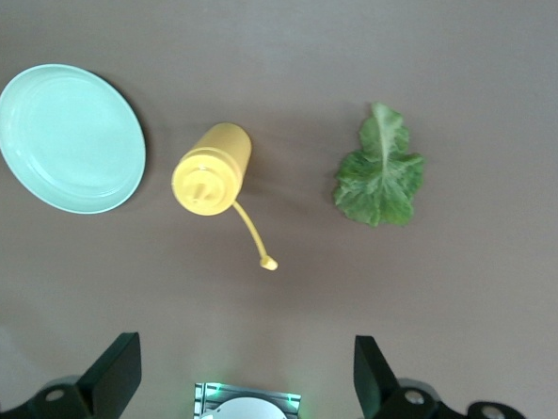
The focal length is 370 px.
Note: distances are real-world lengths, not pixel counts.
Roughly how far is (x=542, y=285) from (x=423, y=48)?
0.407 m

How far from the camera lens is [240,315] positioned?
1.989ft

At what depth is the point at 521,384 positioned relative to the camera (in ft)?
2.099

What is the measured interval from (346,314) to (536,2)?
0.482 m

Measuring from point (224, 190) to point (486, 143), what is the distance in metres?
0.359

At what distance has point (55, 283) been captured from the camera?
0.597m

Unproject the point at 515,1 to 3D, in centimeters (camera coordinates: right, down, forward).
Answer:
(26.9, -23.7, 41.4)

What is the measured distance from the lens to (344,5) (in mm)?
423

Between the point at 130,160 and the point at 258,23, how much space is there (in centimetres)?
24.6

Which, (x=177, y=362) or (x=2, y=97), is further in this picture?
(x=177, y=362)

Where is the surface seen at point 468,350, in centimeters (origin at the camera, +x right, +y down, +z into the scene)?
(32.1, 24.0, 61.5)

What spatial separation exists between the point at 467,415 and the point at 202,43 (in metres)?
0.457

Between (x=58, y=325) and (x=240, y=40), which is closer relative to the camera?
(x=240, y=40)

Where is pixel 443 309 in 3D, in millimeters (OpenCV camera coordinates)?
(264, 160, 584)

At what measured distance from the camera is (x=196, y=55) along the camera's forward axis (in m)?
0.451

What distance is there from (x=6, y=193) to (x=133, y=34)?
31.2 centimetres

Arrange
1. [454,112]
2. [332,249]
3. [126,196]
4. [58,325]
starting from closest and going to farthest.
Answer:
[454,112]
[126,196]
[332,249]
[58,325]

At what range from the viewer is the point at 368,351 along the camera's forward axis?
131mm

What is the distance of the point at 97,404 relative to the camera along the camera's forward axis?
0.113 metres

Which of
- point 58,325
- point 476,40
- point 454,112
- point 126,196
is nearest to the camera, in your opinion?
point 476,40

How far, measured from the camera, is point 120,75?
1.523 ft

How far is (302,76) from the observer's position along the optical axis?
0.456 m

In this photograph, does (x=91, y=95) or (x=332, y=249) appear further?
(x=332, y=249)
